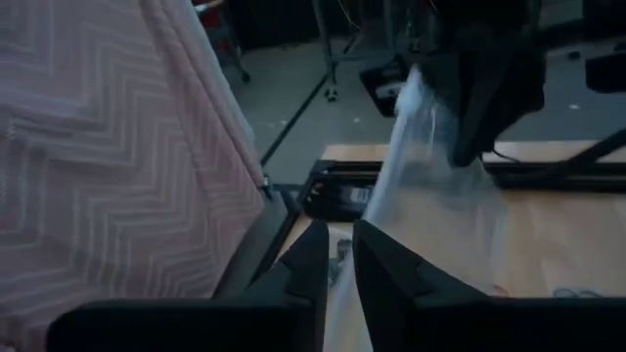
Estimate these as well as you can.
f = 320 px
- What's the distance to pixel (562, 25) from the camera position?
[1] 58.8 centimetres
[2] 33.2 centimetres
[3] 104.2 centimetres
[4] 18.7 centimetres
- 4
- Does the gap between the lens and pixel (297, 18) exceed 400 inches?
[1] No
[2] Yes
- 1
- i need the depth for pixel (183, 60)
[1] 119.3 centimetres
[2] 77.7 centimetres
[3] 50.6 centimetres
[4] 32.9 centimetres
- 1
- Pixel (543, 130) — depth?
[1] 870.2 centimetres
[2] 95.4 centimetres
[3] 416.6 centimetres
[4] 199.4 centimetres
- 4
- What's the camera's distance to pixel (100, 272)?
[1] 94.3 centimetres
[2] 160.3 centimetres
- 1
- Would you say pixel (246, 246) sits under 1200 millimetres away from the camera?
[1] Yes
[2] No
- 2
